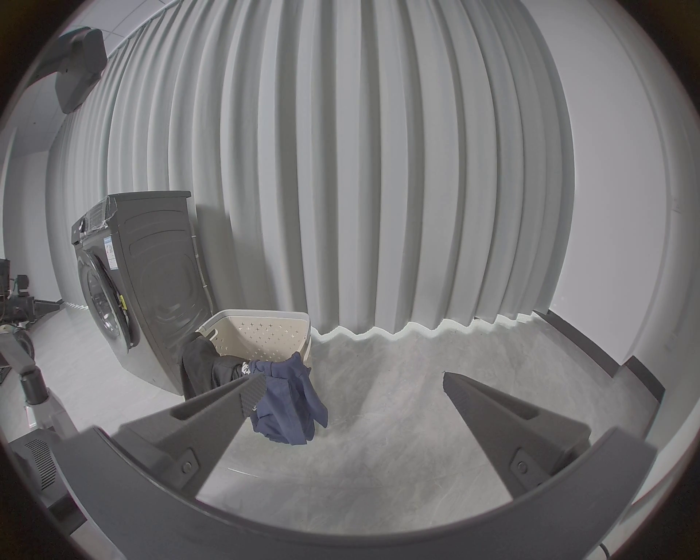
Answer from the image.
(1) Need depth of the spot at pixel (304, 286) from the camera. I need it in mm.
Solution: 1014 mm
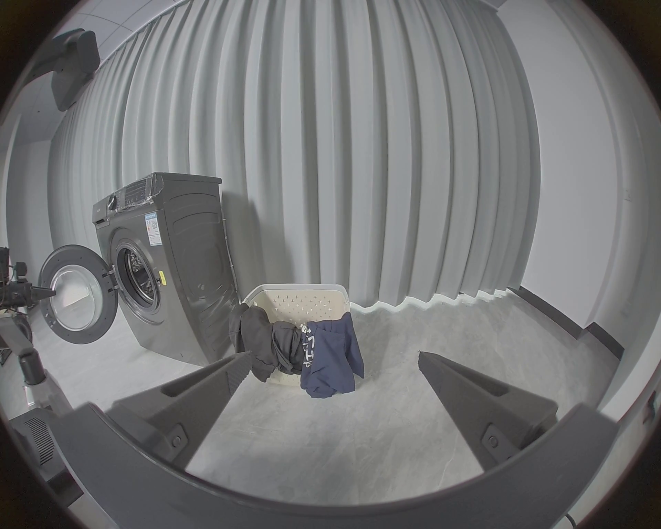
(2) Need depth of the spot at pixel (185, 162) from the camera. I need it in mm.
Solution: 851 mm
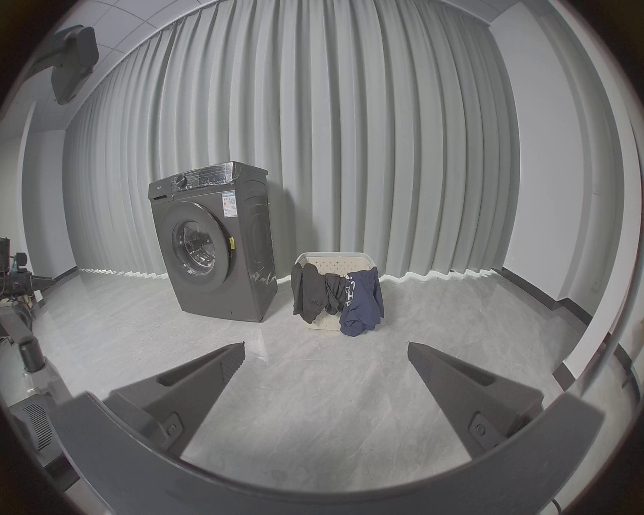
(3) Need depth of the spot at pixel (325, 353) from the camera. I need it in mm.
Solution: 743 mm
